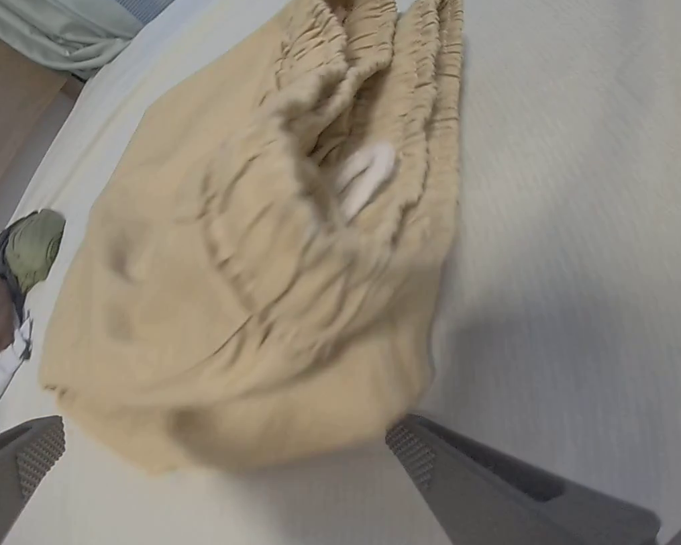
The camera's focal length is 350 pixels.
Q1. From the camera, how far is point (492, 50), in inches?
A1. Depth: 5.4in.

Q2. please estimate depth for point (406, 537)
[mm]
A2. Close to 87mm.

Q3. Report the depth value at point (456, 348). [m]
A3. About 0.104m.

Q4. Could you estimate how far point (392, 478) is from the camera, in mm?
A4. The camera is 96mm from point (392, 478).

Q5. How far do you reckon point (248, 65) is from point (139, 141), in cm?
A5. I'd say 11.4cm.

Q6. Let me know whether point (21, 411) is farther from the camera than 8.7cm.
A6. yes

